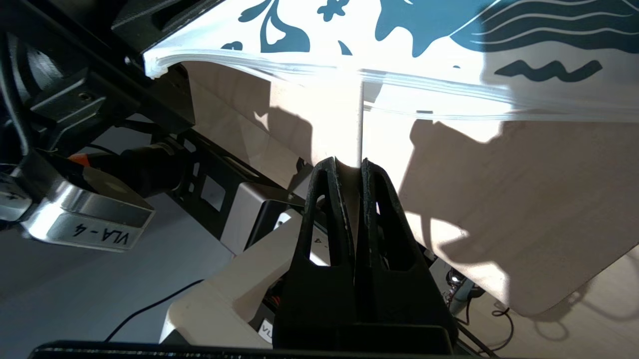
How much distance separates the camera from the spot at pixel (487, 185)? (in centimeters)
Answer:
around 19.8 cm
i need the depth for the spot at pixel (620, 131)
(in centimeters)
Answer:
around 15.8 cm
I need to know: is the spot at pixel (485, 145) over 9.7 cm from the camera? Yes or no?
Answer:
yes
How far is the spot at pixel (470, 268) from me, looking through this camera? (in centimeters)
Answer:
around 22.3 cm
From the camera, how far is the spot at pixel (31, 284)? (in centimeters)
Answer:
around 74.7 cm
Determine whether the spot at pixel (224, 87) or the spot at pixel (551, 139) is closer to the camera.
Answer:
the spot at pixel (551, 139)
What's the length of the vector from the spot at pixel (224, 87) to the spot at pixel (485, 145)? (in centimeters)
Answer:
around 21.8 cm
